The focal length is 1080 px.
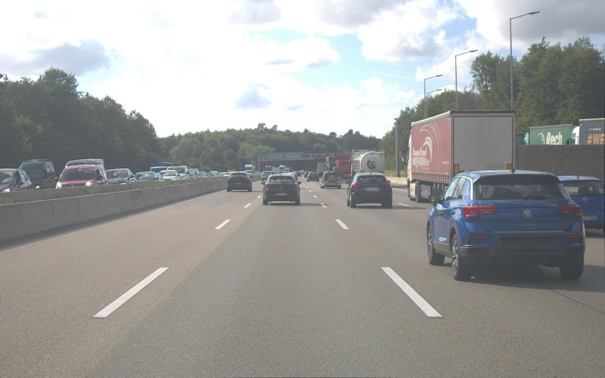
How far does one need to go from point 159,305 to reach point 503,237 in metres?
4.25

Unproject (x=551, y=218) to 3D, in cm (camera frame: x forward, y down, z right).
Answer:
(1319, 40, 307)

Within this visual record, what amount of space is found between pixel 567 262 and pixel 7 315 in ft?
21.6

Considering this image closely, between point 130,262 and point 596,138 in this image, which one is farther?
point 596,138

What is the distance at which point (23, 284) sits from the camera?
48.5 ft

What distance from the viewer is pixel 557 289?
1389cm

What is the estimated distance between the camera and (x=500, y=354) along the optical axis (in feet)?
29.7

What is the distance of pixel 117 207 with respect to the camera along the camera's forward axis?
124 feet

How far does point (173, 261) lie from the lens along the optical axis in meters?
18.4

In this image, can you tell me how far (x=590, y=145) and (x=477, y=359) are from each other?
59.9 m

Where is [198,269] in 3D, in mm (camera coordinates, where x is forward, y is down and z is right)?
(16985, 1315, -1611)

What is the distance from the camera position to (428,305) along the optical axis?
489 inches

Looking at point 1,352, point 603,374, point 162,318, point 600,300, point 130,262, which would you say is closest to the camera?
point 603,374

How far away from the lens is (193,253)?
20033mm

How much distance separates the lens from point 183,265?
1763 cm

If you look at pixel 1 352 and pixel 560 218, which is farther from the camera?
pixel 560 218

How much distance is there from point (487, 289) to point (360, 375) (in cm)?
579

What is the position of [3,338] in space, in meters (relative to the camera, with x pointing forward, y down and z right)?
(9.94, 1.41, -2.74)

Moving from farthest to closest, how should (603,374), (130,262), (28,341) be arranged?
(130,262) > (28,341) > (603,374)

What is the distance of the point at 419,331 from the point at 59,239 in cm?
1573

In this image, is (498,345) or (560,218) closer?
(498,345)

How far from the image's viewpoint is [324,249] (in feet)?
69.8

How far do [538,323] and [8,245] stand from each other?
14230 millimetres
